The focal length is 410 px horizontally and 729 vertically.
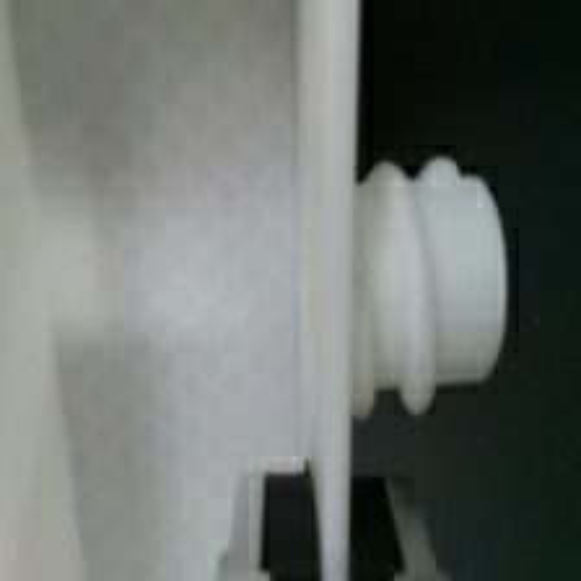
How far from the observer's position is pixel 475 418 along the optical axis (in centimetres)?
11.7

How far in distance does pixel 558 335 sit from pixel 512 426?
19 mm

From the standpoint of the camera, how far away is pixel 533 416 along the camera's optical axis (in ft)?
0.388

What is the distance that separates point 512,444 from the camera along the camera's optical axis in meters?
0.120

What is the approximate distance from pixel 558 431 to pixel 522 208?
4.3cm

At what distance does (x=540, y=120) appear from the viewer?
3.99 inches

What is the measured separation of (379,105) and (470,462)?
0.214 feet

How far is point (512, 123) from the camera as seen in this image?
10.1 centimetres

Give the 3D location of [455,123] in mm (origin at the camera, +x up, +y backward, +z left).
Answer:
(22, -99, -39)

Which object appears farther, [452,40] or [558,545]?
[558,545]

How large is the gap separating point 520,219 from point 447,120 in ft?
0.084

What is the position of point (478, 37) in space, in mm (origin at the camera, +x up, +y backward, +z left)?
(33, -96, -43)

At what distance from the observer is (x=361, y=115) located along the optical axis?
97 millimetres

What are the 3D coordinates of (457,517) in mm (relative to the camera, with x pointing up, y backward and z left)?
(-39, -123, -49)

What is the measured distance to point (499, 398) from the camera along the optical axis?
0.116m

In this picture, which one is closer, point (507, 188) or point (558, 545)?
point (507, 188)

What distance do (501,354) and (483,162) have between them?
0.104 ft

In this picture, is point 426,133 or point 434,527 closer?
point 426,133

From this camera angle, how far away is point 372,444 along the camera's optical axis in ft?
0.377

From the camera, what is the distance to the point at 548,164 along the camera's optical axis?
104mm

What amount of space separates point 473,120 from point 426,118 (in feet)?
0.039
